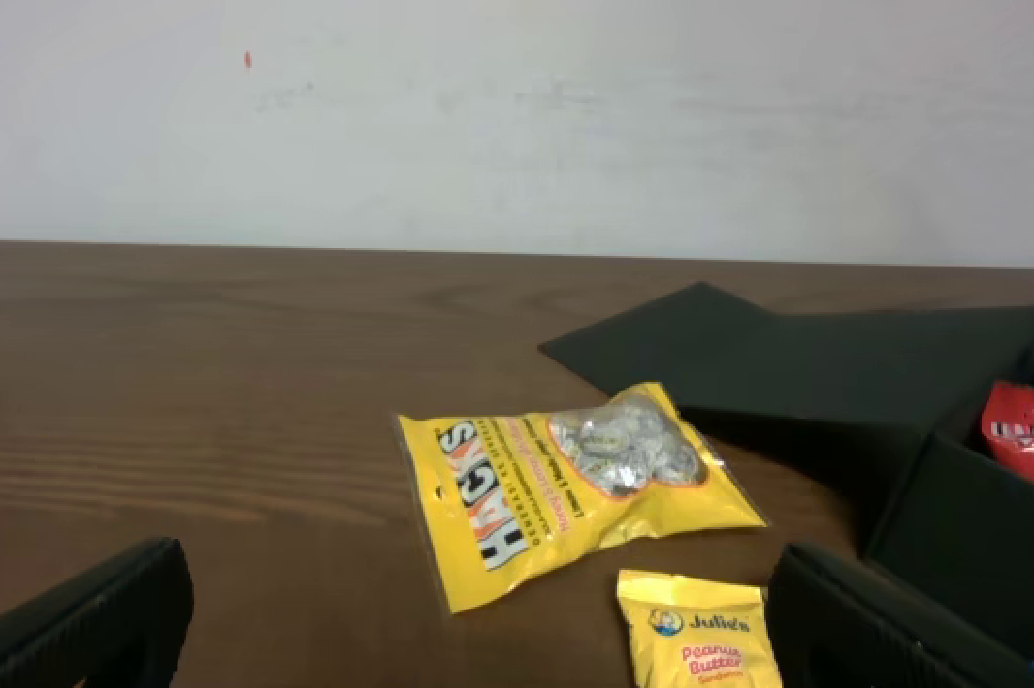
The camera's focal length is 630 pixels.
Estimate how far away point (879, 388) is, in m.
0.327
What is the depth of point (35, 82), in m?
0.559
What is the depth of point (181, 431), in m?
0.378
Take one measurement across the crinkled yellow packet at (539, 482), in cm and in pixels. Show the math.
Physical size ≈ 15.5 cm
Endpoints: (422, 516), (701, 437)
Apparent size = √((701 − 422)² + (516 − 437)²) = 290 px
